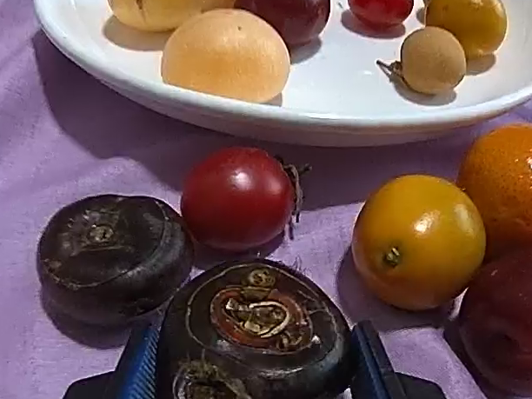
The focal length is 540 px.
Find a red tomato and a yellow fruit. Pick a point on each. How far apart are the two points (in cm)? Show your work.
Red tomato: pixel (239, 198), depth ≈ 15.2 cm
Yellow fruit: pixel (417, 242), depth ≈ 13.2 cm
Difference in the image plane ≈ 4.7 cm
Depth difference = 15.2 - 13.2 = 2.0 cm
Total distance = √(difference in the image plane² + depth difference²) = √(4.7² + 2.0²) = 5.1 cm
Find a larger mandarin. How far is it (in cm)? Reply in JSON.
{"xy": [526, 187], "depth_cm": 14.1}
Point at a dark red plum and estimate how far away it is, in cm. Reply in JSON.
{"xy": [528, 320], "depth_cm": 11.6}
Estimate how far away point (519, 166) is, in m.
0.14
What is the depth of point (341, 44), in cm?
24.0
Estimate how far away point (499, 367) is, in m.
0.12
